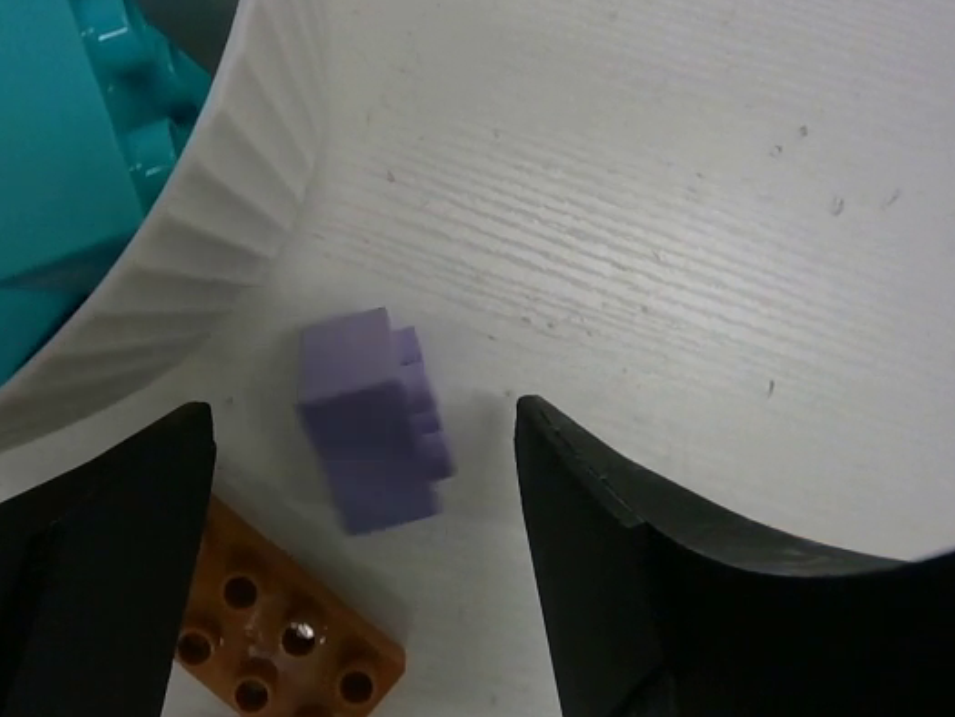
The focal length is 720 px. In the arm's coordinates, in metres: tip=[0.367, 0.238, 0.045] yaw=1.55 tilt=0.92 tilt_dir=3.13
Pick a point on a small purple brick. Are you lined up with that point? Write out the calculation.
Small purple brick: pixel (371, 421)
Where the gripper would land if lowered straight down: (364, 414)
Offset right in the image ≈ 0.002 m
Offset up in the image ≈ -0.001 m
Image right, in the arm's axes = (cos(yaw), sin(yaw)) = (cos(1.55), sin(1.55)) = (0.021, 1.000)
Image up, in the arm's axes = (-sin(yaw), cos(yaw)) = (-1.000, 0.021)
Move = offset right × image right + offset up × image up = 0.002 × (0.021, 1.000) + (-0.001) × (-1.000, 0.021) = (0.001, 0.002) m
New position = tip + move = (0.367, 0.238) + (0.001, 0.002) = (0.368, 0.240) m
Distance to move = √(0.001² + 0.002²) = 0.002 m
Lined up (within 0.02 m)? 0.002 < 0.02, so yes
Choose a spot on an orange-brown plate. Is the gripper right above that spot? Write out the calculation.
Orange-brown plate: pixel (286, 636)
Where the gripper would land if lowered straight down: (364, 414)
Offset right in the image ≈ -0.019 m
Offset up in the image ≈ -0.049 m
Image right, in the arm's axes = (cos(yaw), sin(yaw)) = (cos(1.55), sin(1.55)) = (0.021, 1.000)
Image up, in the arm's axes = (-sin(yaw), cos(yaw)) = (-1.000, 0.021)
Move = offset right × image right + offset up × image up = -0.019 × (0.021, 1.000) + (-0.049) × (-1.000, 0.021) = (0.049, -0.020) m
New position = tip + move = (0.367, 0.238) + (0.049, -0.020) = (0.416, 0.218) m
Distance to move = √(0.049² + (-0.020)²) = 0.053 m
Lined up (within 0.02 m)? 0.053 ≥ 0.02, so no
